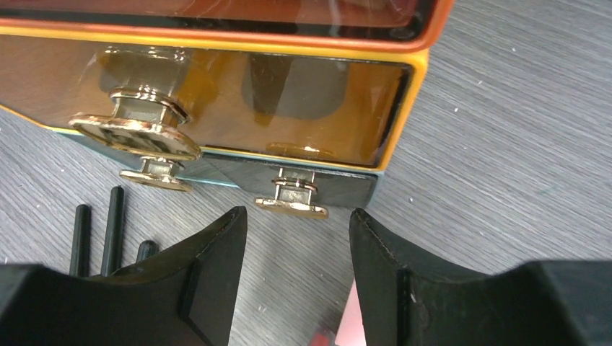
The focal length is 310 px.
The along-axis distance from the fingertips to the gold knob @ (x=294, y=182) works out to 1.2 cm.
